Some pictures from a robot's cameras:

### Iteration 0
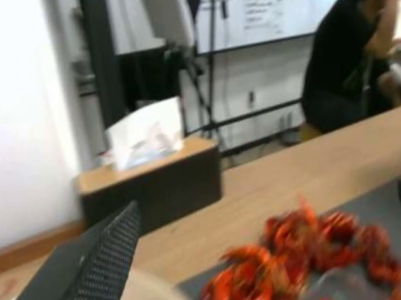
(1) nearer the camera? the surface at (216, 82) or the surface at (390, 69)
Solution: the surface at (390, 69)
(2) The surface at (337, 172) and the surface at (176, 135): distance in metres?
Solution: about 0.31 m
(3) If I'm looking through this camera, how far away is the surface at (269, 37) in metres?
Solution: about 2.63 m
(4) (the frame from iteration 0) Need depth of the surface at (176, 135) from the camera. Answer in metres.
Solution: about 0.54 m
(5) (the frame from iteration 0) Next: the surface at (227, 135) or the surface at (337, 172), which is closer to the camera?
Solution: the surface at (337, 172)

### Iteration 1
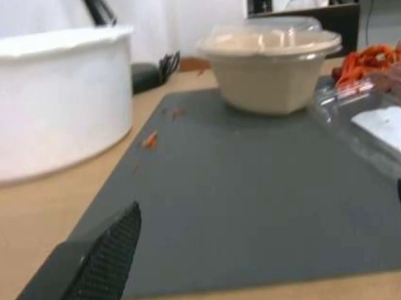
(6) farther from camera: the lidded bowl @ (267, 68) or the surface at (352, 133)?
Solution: the lidded bowl @ (267, 68)
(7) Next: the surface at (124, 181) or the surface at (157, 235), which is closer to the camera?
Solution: the surface at (157, 235)
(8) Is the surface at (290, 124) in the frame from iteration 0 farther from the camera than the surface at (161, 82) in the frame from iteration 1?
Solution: yes
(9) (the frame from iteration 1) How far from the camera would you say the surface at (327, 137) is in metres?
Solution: about 0.29 m
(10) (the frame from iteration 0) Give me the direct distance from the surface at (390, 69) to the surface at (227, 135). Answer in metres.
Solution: about 1.48 m
